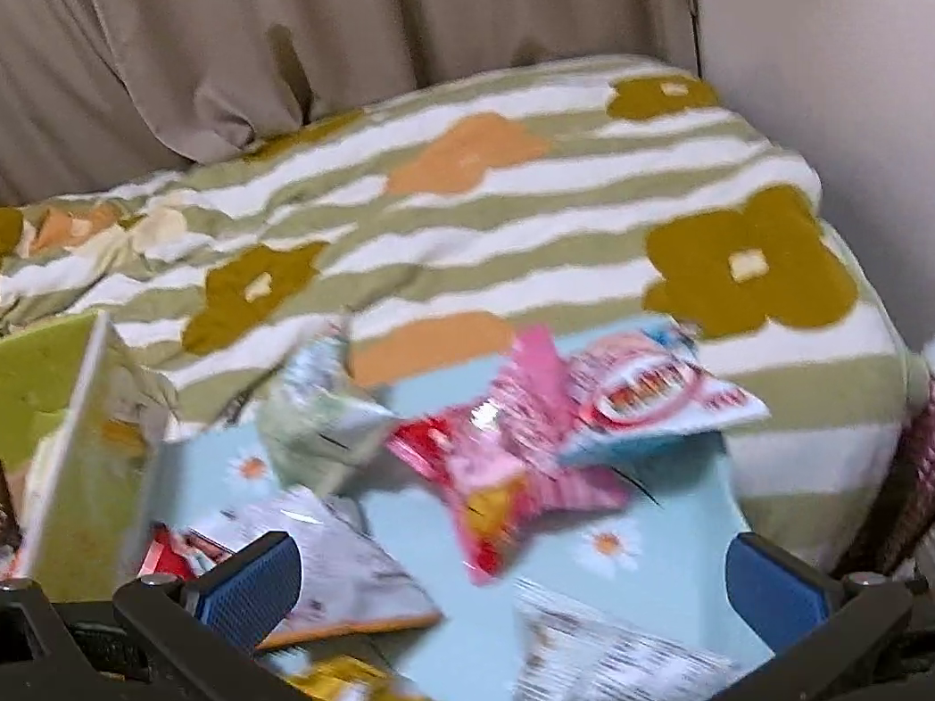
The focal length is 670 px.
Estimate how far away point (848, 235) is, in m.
1.03
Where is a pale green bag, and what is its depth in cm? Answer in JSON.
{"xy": [320, 412], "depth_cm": 39.4}
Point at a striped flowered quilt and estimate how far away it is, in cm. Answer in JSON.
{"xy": [499, 207], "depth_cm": 96.0}
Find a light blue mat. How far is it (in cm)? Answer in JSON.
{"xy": [686, 509], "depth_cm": 38.3}
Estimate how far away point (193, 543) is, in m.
0.35
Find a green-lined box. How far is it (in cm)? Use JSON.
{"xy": [6, 385], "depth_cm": 46.0}
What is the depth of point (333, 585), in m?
0.32
